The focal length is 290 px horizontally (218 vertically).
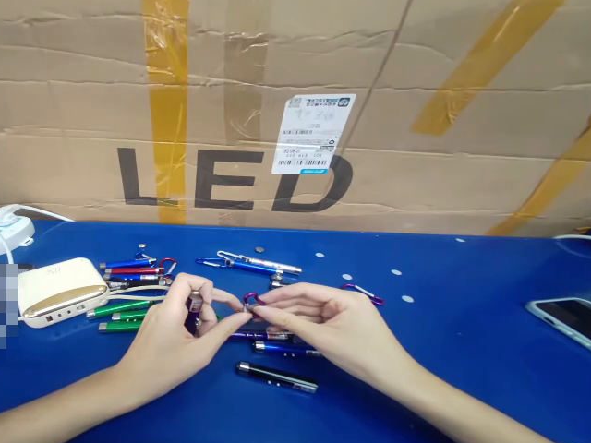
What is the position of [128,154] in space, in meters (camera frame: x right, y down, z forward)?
(-0.220, -0.124, 0.352)

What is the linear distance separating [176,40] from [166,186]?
0.228 metres

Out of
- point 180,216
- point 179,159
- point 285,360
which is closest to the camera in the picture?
point 285,360

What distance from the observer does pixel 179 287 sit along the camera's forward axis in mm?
210

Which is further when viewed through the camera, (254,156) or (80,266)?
(254,156)

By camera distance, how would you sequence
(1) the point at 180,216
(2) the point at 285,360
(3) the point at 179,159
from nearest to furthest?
1. (2) the point at 285,360
2. (3) the point at 179,159
3. (1) the point at 180,216

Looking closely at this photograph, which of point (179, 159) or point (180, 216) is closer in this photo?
point (179, 159)

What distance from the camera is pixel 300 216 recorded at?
0.500 m

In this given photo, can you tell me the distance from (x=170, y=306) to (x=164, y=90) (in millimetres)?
311

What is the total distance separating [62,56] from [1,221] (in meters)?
0.288

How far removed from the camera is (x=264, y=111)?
0.359 m

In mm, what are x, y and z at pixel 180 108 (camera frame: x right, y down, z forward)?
(-132, -182, 328)

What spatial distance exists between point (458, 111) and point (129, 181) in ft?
1.386

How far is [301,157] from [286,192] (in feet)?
0.238

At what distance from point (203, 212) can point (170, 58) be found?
0.876 ft

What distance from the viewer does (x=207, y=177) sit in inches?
16.05

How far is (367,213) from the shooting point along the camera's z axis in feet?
1.704

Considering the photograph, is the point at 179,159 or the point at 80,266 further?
the point at 179,159

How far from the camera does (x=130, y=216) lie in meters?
0.420

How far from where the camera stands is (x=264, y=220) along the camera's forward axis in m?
0.491

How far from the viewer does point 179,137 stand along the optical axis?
356 mm

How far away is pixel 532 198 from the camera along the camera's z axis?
22.64 inches

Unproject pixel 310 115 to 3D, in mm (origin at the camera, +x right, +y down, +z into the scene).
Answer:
(15, -168, 377)
